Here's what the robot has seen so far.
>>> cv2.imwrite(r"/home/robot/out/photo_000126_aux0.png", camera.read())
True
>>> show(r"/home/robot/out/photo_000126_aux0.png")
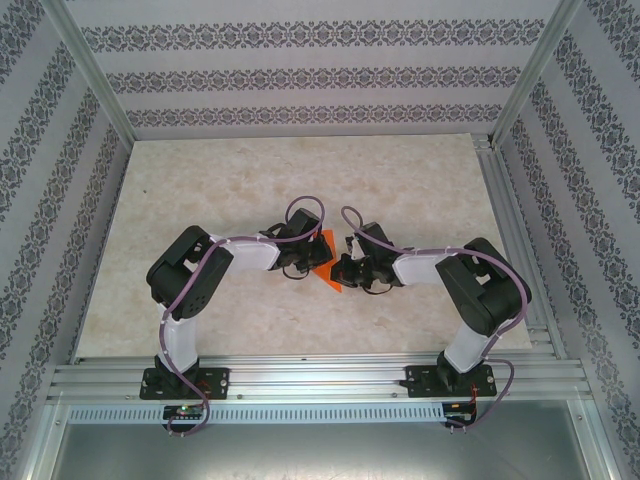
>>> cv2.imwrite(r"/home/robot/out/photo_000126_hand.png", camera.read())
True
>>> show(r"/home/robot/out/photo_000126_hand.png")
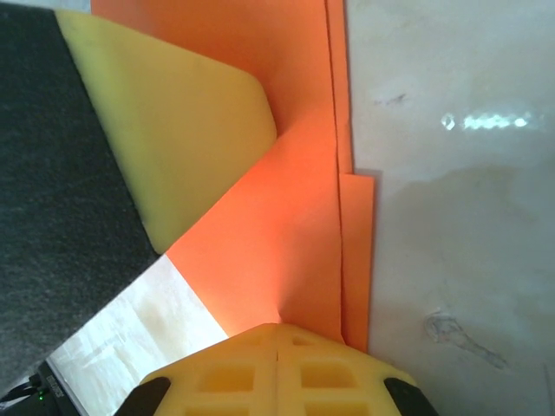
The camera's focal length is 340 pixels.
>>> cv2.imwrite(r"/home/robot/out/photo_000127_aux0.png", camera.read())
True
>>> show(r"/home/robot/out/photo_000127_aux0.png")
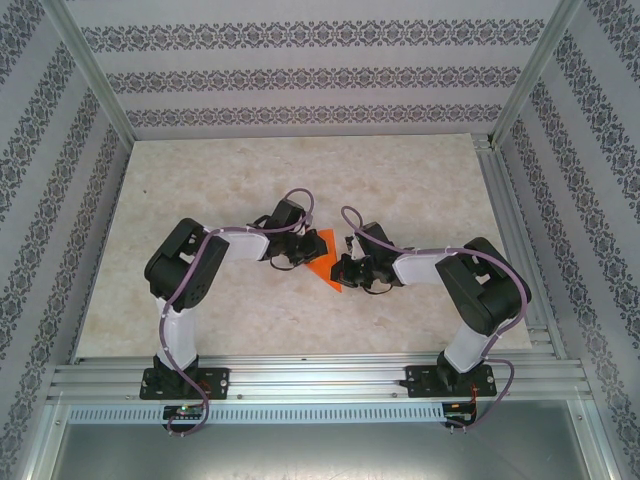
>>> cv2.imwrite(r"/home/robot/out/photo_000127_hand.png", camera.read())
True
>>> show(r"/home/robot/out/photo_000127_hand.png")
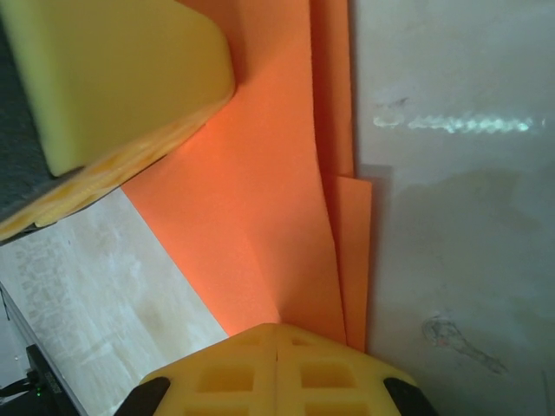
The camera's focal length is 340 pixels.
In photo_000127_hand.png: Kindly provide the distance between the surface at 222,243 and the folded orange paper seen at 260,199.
About 2.3 centimeters apart.
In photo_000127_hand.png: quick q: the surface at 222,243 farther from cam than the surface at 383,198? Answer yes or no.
yes
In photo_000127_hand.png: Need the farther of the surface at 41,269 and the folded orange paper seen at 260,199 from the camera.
The surface at 41,269 lies farther out.
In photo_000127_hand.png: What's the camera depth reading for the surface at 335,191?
7.1 centimeters, roughly.
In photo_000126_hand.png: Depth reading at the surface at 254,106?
7.1 centimeters from the camera.
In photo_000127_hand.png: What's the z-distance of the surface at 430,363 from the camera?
I'd estimate 6.6 centimeters.
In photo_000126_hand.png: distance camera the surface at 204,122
Roughly 5.9 centimeters.
